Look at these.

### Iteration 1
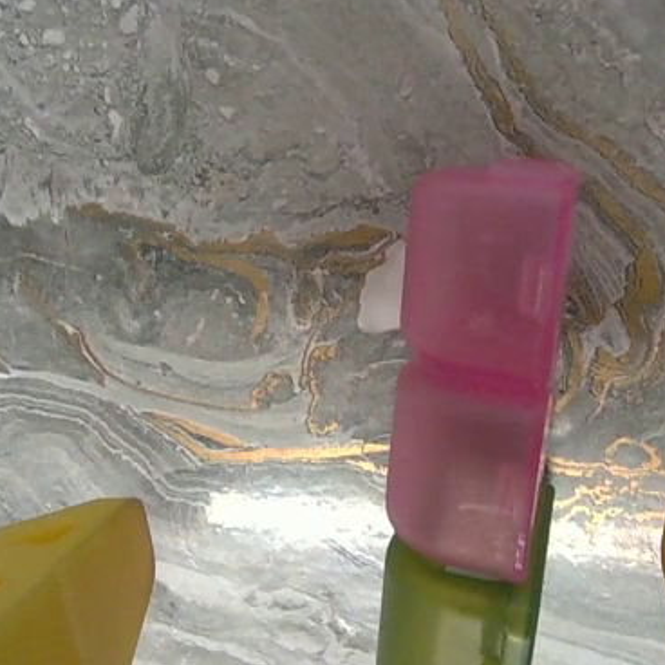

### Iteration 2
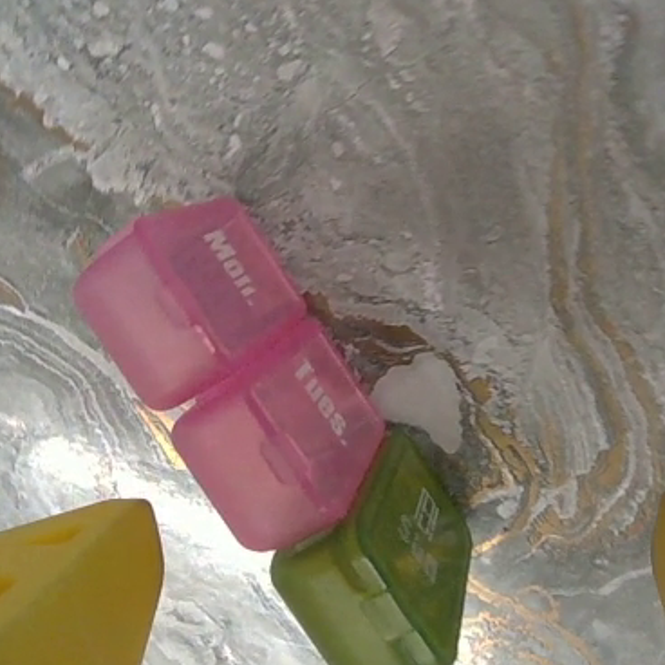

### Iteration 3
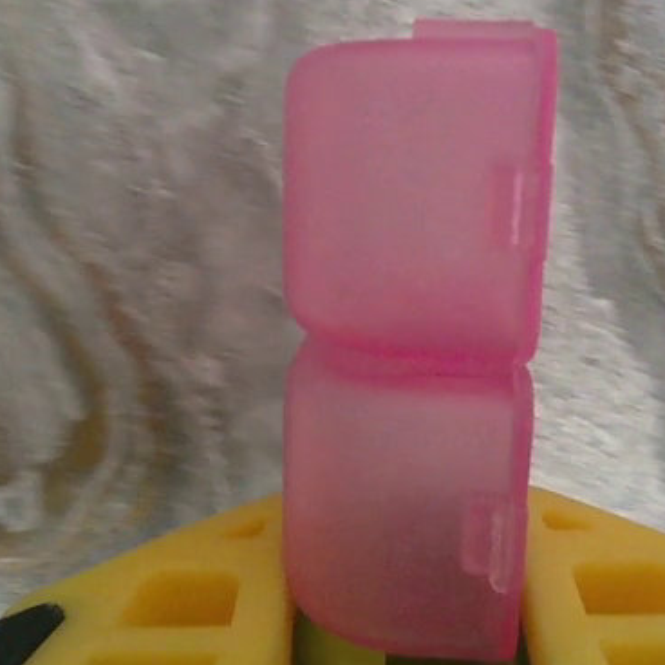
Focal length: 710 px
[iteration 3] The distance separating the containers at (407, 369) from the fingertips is 38 millimetres.
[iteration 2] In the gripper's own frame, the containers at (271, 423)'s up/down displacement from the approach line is 1 millimetre up.
